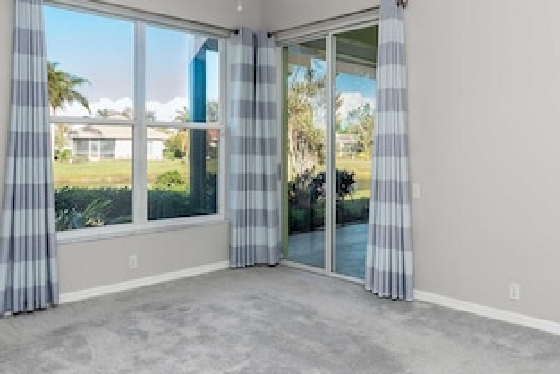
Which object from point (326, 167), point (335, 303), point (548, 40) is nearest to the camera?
point (548, 40)

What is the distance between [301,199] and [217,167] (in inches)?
38.2

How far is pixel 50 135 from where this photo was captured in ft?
14.9

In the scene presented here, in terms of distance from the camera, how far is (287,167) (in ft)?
18.6

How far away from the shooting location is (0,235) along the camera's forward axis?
4.31 m

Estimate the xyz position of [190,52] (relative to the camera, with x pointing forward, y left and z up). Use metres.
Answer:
(5.43, 0.89, 1.41)

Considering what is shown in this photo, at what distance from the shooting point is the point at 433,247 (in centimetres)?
408

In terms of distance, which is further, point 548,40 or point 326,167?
point 326,167

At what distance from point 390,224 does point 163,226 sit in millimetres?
2267

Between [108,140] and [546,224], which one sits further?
[108,140]

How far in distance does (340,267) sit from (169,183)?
1924 mm

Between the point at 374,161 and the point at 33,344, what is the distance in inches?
109

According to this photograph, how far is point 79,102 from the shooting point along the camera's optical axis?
4.79 metres

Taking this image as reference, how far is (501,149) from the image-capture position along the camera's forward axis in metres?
3.55

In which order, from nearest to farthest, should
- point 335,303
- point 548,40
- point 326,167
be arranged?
point 548,40 < point 335,303 < point 326,167

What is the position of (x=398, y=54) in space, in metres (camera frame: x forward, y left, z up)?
(4.12, -1.01, 1.13)

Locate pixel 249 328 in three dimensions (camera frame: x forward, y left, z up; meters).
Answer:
(3.79, 0.18, -1.00)

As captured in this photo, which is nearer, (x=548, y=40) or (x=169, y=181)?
(x=548, y=40)

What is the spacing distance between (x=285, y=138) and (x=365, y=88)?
1.18m

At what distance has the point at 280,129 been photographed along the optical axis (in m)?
5.65

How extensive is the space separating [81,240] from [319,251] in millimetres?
2175

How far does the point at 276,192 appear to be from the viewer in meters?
5.59

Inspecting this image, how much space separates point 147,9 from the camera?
16.2 ft
